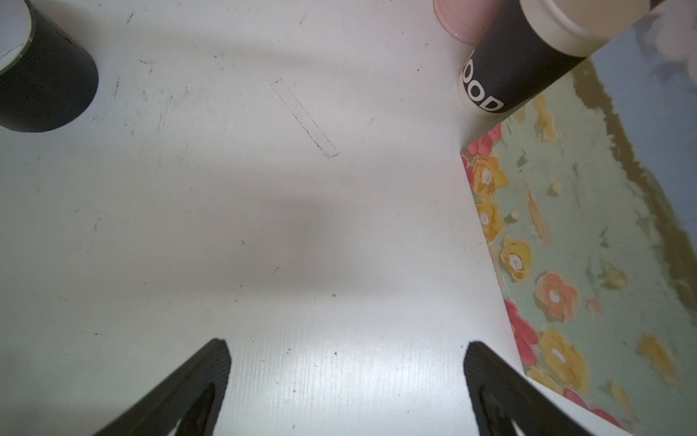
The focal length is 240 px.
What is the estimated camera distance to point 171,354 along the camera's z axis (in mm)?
190

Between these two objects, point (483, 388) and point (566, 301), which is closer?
point (483, 388)

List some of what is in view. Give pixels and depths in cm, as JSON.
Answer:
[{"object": "floral bag", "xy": [585, 245], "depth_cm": 15.6}]

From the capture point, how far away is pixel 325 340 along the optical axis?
0.207m

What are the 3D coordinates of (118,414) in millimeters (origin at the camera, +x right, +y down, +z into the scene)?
(-170, 135, 180)

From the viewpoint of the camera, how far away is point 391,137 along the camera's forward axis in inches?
9.64

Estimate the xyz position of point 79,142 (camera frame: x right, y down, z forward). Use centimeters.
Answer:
(-22.6, -6.0, 20.5)

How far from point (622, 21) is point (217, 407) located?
0.991ft

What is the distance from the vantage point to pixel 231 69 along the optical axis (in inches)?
9.17

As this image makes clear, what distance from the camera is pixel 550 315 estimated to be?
19.0 centimetres

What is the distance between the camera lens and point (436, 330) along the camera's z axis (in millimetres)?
221

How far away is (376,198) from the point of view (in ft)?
0.764

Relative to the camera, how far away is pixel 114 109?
21.3 centimetres

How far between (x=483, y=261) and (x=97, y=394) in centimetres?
33.4

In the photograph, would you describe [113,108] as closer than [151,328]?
No

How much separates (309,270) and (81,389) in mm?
182

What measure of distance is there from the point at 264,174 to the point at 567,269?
0.246 meters
